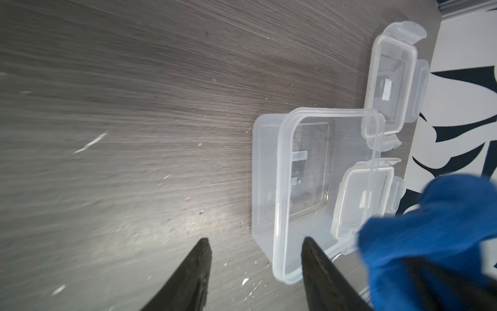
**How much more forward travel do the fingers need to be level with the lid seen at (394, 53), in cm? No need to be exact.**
~33 centimetres.

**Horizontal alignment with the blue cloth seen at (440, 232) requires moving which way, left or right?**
Right.

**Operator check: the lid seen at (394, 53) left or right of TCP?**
Right.

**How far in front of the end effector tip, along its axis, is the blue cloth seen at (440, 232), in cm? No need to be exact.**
~2 centimetres.

